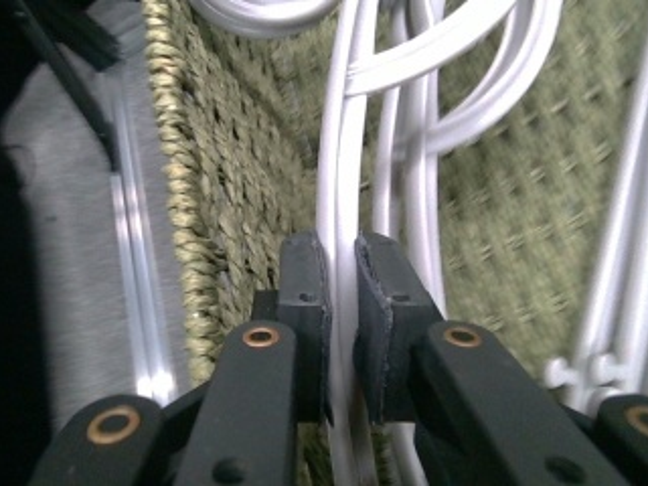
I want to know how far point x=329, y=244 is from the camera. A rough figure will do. Approximately 102 mm.
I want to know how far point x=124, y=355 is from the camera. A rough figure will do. Approximately 976 mm.
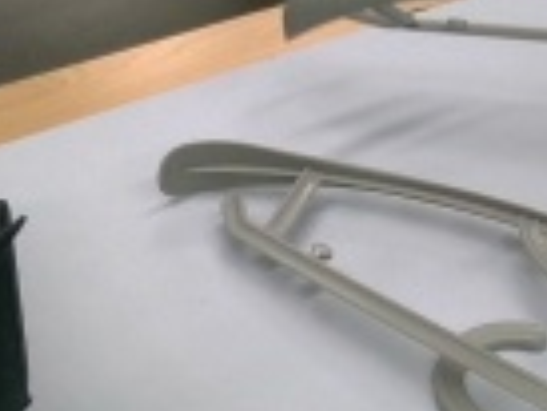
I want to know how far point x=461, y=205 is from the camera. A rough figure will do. Approximately 395 mm.
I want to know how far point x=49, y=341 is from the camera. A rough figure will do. Approximately 351 mm.
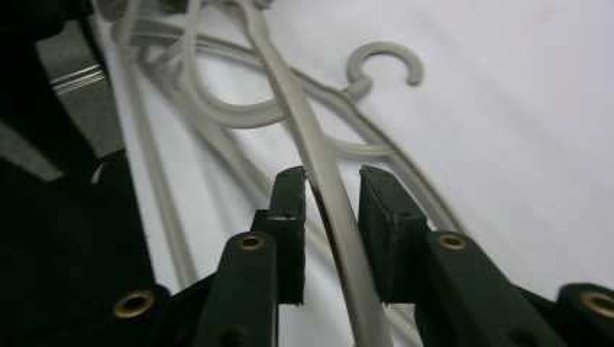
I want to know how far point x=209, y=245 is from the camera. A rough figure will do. Approximately 209 mm.
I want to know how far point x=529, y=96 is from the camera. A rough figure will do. Approximately 253 mm.
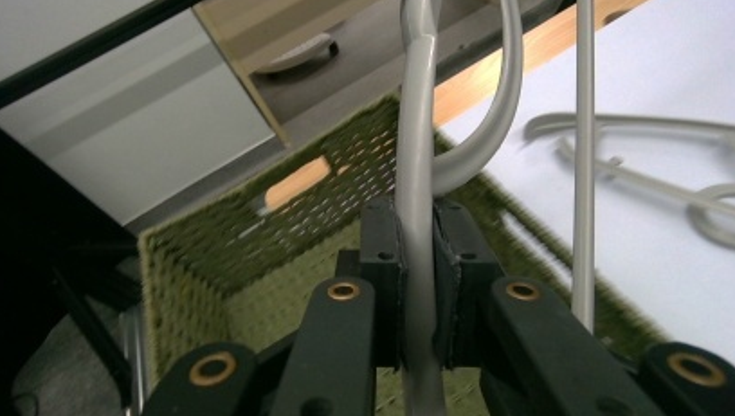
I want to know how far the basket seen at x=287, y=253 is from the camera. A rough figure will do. Approximately 408 mm.
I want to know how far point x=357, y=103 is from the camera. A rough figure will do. Approximately 1591 mm.
